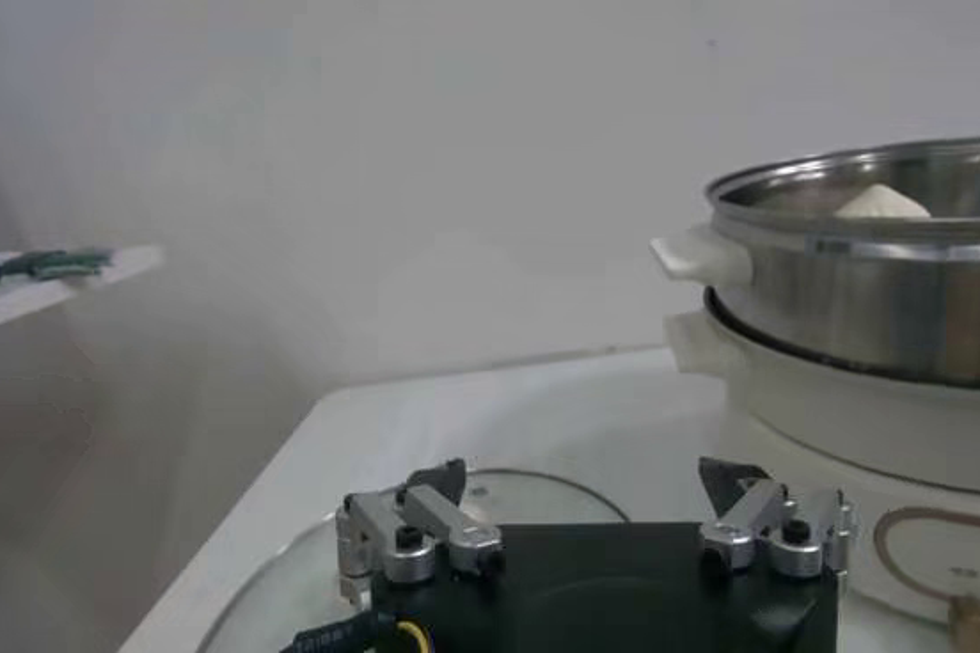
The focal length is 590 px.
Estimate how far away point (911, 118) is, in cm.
61.8
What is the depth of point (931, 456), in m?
0.26
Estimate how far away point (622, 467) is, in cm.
47.4
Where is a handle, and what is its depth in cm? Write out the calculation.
Location: (700, 258)
Edges: (655, 255), (750, 255)
Span in the image = 750 - 655 = 95 px
Physical span ~ 5.5 cm
Depth = focal length * physical span / span in the image = 590 * 5.5 / 95 = 34.2 cm
